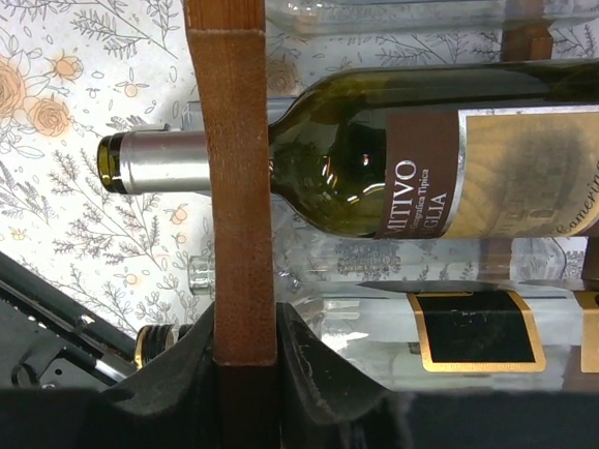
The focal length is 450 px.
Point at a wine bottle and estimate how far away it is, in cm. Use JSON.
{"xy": [511, 149], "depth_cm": 16.9}
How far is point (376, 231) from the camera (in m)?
0.193
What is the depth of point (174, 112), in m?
0.335
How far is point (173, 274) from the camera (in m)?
0.373
